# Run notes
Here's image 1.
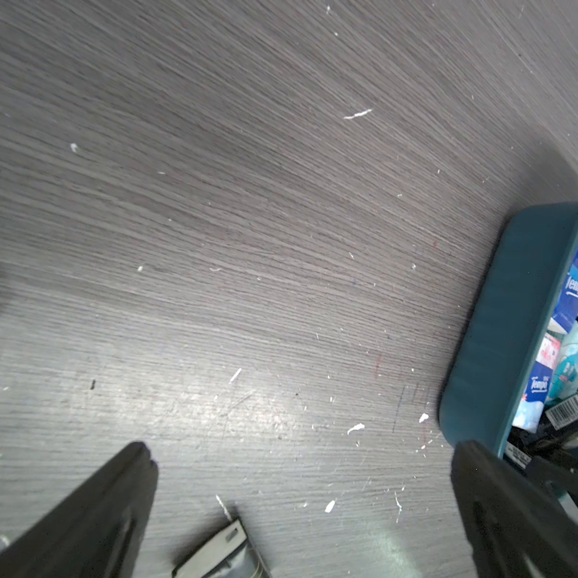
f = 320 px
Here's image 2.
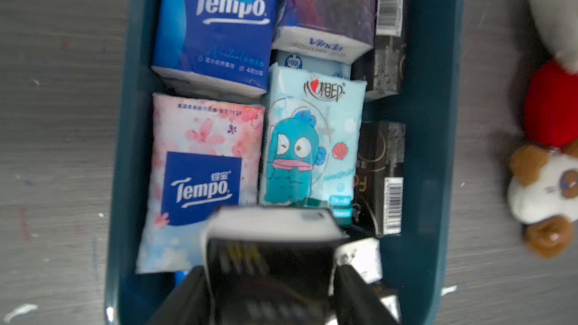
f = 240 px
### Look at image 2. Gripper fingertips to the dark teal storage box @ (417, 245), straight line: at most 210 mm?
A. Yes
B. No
A.

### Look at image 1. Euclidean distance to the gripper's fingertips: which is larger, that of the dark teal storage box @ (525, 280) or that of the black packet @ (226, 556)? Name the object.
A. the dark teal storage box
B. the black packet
A.

